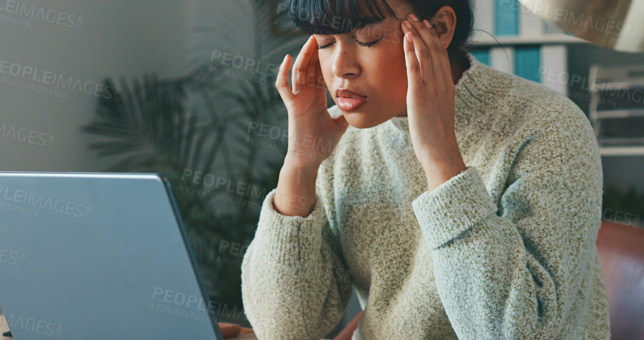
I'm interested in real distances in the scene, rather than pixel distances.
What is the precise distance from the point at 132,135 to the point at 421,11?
5.92 ft

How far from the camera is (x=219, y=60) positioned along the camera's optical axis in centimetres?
306

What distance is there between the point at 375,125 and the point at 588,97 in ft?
5.10

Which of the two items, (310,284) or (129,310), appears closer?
(129,310)

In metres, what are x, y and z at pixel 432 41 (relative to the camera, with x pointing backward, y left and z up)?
(-1.07, -0.13, 0.15)

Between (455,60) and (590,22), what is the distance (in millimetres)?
625

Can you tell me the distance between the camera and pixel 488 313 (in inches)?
37.5

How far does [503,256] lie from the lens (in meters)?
0.95

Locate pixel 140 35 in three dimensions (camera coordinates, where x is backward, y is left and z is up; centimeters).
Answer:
(-297, 60, 44)

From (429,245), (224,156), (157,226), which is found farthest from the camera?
(224,156)

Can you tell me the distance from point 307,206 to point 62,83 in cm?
160

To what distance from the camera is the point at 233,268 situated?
2781 millimetres

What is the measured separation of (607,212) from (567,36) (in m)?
0.50

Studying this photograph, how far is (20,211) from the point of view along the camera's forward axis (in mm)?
794

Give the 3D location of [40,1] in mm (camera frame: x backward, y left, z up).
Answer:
(-2494, 782, 468)

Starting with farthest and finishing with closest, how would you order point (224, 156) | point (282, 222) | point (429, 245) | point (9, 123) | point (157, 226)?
point (224, 156) → point (9, 123) → point (282, 222) → point (429, 245) → point (157, 226)

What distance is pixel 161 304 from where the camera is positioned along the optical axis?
2.37ft

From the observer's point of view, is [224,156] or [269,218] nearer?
[269,218]

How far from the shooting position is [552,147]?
1.06 metres

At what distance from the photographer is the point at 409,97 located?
1.04m

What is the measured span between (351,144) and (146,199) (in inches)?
26.8

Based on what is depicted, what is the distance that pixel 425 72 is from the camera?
1.04 metres

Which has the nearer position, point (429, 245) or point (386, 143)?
point (429, 245)
